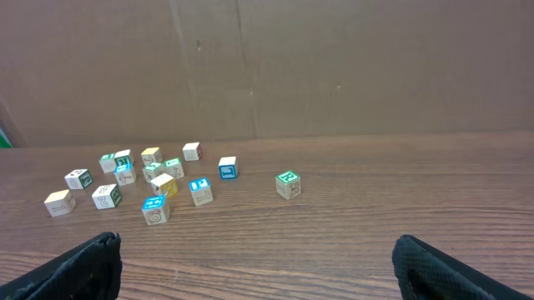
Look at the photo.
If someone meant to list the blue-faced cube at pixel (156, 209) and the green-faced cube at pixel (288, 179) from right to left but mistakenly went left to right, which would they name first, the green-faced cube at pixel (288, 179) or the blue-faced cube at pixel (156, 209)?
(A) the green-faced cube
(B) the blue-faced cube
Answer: B
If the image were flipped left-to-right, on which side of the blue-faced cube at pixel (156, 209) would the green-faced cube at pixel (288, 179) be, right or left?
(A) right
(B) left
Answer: B
